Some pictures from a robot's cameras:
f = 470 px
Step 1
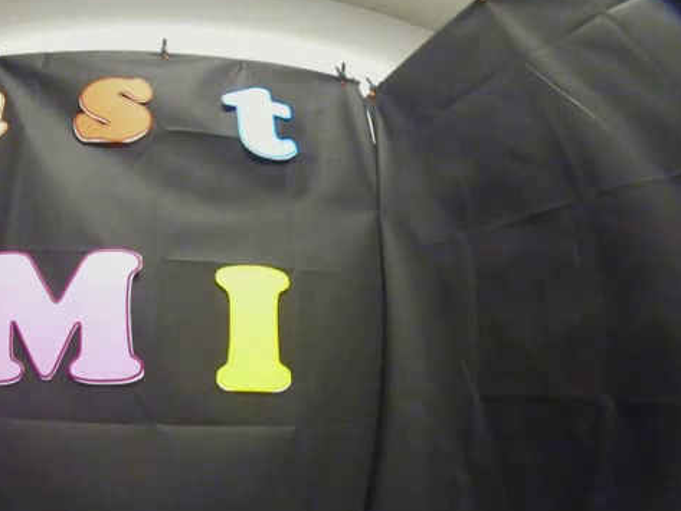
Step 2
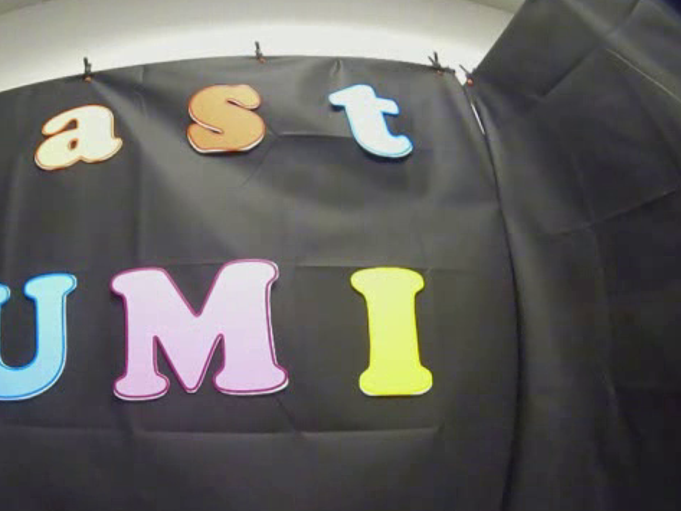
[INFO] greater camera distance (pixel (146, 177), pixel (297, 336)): pixel (146, 177)
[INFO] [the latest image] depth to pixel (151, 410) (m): 0.80
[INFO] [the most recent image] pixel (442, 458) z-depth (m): 0.89
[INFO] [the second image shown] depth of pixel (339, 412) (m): 0.88
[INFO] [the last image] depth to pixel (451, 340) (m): 1.01
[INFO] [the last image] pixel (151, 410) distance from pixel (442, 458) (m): 0.61
